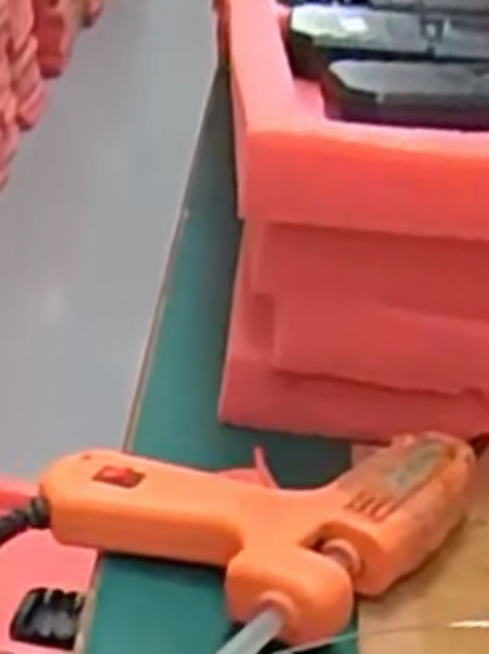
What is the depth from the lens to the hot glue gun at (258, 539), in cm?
43.5
